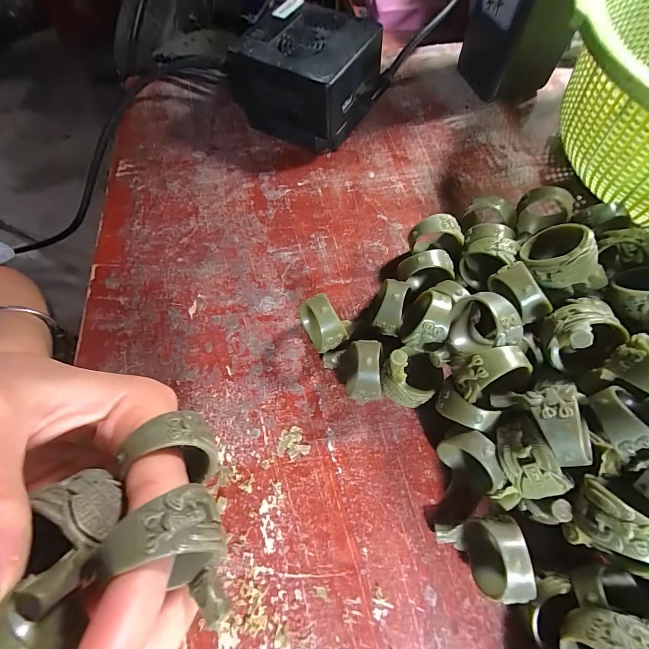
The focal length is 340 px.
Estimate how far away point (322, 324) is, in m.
0.161
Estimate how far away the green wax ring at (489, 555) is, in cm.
13.1
